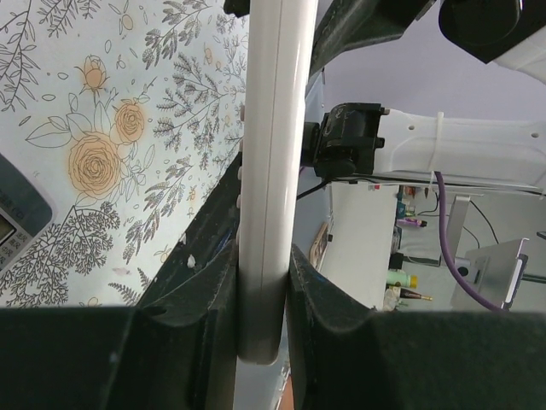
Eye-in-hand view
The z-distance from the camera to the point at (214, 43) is 0.317 m.
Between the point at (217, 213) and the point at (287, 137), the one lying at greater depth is the point at (217, 213).
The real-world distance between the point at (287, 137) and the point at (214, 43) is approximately 0.269 m.
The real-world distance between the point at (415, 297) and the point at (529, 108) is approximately 2.222 m.
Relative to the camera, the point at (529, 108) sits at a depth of 0.591 m.
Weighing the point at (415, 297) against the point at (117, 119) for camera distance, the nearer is the point at (117, 119).
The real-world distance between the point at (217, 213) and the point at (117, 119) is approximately 0.165 m.
